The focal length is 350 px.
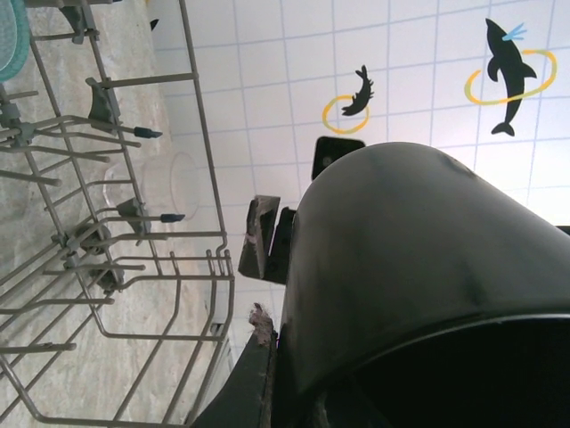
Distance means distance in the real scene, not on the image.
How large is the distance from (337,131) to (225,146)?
0.210 m

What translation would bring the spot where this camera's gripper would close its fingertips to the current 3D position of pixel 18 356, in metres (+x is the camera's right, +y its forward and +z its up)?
(-0.203, 0.166, -0.073)

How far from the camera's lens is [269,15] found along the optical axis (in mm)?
571

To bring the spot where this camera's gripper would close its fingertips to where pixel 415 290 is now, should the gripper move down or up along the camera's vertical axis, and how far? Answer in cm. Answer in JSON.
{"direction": "up", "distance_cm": 2.0}

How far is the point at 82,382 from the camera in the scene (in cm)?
35.9

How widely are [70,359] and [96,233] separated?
0.423 ft

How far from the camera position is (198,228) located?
726 millimetres

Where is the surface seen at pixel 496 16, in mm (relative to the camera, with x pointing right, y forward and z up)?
(327, 532, 306)

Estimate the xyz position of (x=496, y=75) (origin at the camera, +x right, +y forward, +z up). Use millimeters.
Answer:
(345, 560, 227)

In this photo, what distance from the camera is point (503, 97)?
1.873 ft

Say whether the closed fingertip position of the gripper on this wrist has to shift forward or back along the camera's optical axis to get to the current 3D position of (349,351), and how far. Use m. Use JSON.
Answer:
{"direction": "back", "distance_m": 0.037}

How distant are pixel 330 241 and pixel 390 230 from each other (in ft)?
0.052

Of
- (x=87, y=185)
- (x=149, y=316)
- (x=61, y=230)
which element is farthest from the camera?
(x=149, y=316)

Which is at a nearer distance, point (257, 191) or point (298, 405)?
point (298, 405)

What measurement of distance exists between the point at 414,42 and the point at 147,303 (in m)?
0.574

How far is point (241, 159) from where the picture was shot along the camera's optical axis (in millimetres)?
665

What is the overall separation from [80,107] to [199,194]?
16.6 centimetres

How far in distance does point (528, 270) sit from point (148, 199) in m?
0.380

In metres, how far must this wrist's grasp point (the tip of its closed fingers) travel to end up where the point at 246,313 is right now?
0.726

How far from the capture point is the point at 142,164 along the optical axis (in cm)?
39.8

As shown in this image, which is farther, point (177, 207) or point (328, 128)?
point (328, 128)

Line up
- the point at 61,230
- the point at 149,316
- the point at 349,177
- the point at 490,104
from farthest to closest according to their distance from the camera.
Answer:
the point at 490,104
the point at 149,316
the point at 61,230
the point at 349,177

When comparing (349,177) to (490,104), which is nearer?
(349,177)

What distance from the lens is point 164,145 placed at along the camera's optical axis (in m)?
0.555

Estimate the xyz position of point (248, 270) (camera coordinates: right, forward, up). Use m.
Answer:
(-0.027, 0.260, -0.041)

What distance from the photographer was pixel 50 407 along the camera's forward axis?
319 mm

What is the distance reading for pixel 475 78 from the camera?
566 millimetres
